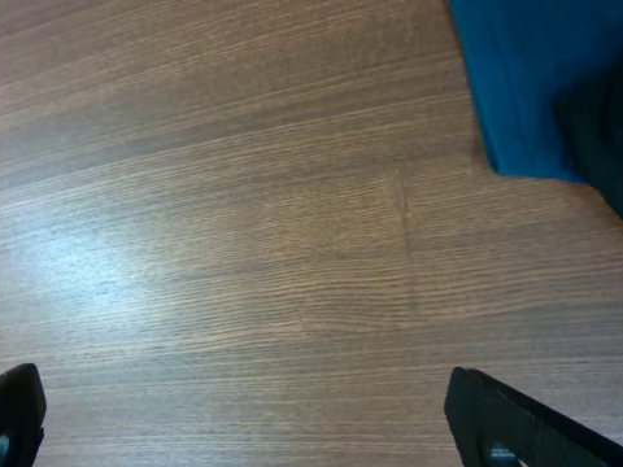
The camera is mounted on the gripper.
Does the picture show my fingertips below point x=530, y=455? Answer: no
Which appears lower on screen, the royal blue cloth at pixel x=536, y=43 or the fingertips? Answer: the fingertips
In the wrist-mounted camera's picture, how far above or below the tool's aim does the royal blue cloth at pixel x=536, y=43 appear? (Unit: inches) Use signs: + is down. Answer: -2.8
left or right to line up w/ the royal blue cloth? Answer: right
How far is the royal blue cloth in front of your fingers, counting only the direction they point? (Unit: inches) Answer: 8.3
